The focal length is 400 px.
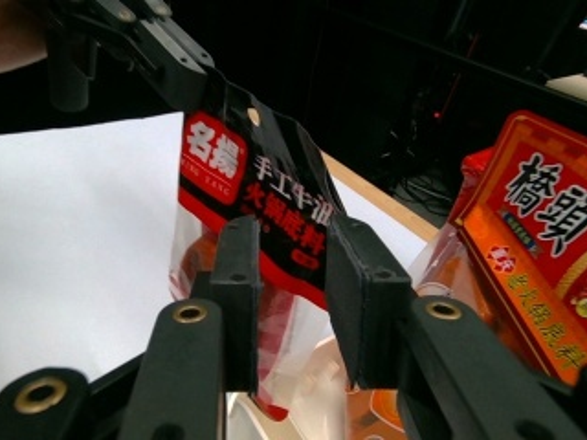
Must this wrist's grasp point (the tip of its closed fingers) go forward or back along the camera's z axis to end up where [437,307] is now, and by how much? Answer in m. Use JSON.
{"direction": "back", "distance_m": 0.038}

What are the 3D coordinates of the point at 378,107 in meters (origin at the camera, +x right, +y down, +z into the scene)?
(0.359, -0.481, 1.735)

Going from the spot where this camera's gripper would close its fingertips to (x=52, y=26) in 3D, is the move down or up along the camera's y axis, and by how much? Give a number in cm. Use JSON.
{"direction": "up", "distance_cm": 10.8}

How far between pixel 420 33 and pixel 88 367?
1.635 meters

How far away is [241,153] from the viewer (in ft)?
0.571

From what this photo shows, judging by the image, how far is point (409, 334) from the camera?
2.85 inches

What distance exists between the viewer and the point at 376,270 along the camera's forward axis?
7.9 cm

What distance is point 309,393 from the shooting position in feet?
1.044

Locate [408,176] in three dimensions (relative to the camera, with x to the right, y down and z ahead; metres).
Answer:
(0.599, -0.228, 2.163)

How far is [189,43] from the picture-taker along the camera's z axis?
17.6 centimetres

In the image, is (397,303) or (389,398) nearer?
(397,303)

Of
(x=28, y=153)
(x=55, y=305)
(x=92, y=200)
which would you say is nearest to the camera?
(x=55, y=305)

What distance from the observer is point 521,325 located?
0.206m

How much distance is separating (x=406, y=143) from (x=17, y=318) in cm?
194.2

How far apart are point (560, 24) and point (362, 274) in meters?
1.738

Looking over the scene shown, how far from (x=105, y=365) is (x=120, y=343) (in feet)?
0.072

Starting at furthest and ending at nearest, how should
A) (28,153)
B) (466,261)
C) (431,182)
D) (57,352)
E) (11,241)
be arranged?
1. (431,182)
2. (28,153)
3. (11,241)
4. (57,352)
5. (466,261)

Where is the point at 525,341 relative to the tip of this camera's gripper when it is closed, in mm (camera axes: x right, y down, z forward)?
(111, 50, 86)

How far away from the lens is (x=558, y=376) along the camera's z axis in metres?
0.180

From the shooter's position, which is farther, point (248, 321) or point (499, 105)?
point (499, 105)

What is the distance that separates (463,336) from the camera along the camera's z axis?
6.6 cm

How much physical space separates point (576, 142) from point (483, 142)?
1714 millimetres

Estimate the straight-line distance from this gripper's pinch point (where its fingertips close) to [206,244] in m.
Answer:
0.100

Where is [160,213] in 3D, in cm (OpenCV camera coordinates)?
(-15.8, -0.8, 46.0)

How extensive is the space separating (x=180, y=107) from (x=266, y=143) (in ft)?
0.152

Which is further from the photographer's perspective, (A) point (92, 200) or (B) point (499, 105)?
(B) point (499, 105)

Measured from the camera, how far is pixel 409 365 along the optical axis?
0.240 feet
